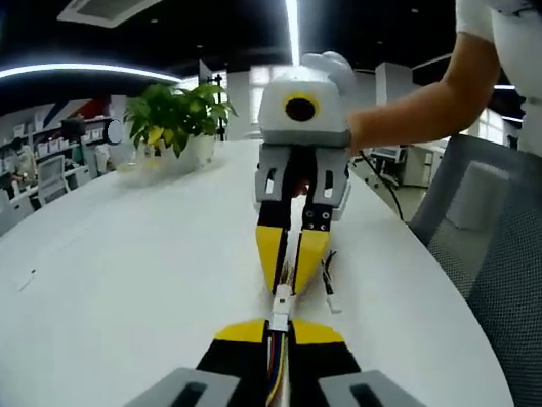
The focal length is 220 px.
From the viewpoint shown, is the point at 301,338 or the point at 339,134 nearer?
the point at 301,338

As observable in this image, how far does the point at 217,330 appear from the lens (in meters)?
0.14

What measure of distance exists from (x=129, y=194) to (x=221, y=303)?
1.655 feet

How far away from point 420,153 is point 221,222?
12.602 feet

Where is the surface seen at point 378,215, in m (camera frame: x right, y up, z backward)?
(0.180, -0.018, -0.330)

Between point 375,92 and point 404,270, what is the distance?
6.24 meters

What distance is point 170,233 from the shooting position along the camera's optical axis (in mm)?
295

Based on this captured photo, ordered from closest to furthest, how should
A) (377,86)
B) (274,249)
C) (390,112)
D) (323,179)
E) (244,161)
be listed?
(274,249)
(323,179)
(390,112)
(244,161)
(377,86)

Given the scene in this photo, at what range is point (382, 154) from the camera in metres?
3.00

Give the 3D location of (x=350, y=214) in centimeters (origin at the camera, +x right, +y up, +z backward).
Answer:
(13.0, -1.7, -33.7)

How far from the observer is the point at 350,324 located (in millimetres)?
142

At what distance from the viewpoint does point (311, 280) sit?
197 mm

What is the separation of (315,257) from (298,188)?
0.09 meters

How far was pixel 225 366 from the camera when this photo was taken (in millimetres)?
58

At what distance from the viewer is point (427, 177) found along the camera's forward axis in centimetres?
309.8

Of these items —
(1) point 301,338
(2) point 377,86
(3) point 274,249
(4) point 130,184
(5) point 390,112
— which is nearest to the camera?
(1) point 301,338

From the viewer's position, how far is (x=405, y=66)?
3.76m

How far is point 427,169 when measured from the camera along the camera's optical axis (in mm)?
3049

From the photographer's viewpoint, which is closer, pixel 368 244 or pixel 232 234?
pixel 368 244

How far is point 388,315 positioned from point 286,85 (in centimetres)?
20.2

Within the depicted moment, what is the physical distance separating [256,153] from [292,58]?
508.2 centimetres

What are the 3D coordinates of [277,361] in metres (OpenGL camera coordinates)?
(0.002, -0.082, -0.091)

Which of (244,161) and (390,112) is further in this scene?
(244,161)
